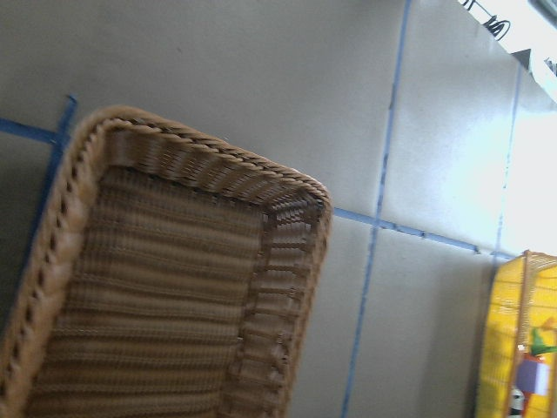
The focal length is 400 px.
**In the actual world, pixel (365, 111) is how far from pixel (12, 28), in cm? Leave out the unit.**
36.9

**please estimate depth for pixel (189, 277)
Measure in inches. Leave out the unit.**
14.2

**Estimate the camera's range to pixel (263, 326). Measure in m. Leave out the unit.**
0.385

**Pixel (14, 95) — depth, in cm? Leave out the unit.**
29.7

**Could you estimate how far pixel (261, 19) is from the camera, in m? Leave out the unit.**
0.422

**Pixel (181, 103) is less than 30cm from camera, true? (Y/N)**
N

